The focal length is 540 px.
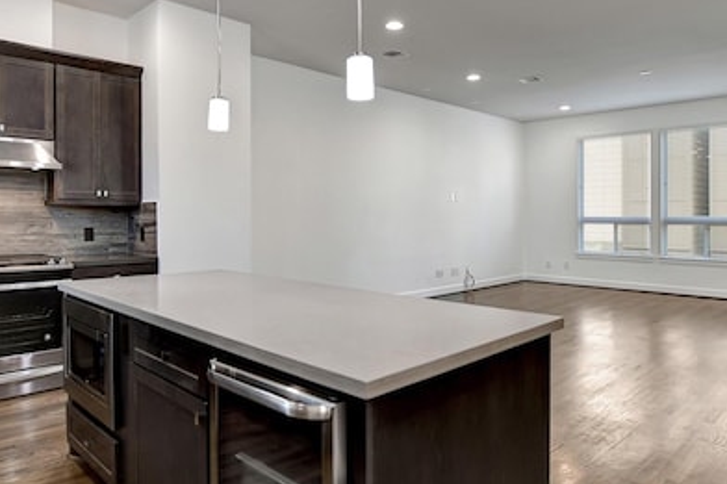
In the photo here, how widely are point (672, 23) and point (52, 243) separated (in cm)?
558

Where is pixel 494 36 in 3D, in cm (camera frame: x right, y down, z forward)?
(122, -195, 501)

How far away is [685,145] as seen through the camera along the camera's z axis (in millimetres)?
8225

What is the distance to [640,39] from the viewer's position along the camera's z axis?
5.16 meters

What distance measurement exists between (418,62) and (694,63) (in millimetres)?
3077

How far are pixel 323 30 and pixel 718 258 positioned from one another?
6691 millimetres

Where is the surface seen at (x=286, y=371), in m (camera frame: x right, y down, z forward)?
(-0.20, 0.33, 1.37)

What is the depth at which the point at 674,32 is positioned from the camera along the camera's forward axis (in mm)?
4939

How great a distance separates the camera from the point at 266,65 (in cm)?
566

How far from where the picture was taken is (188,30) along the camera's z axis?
4269 millimetres

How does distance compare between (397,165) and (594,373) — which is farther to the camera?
(397,165)

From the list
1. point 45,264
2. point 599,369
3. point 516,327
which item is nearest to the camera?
point 516,327

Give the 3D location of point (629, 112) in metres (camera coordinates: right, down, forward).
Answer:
(4.23, -2.09, 8.63)

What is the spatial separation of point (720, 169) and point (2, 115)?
880 centimetres

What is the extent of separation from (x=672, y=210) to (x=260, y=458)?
8518 mm

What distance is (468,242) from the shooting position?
28.3 ft

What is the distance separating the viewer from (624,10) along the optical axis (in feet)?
14.4

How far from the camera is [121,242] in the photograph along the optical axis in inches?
182

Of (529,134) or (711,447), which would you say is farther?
(529,134)

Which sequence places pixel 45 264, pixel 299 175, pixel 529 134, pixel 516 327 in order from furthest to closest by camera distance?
1. pixel 529 134
2. pixel 299 175
3. pixel 45 264
4. pixel 516 327

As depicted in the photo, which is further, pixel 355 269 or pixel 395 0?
pixel 355 269

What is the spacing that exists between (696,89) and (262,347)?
7.92 meters

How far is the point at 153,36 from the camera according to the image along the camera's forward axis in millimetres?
4188
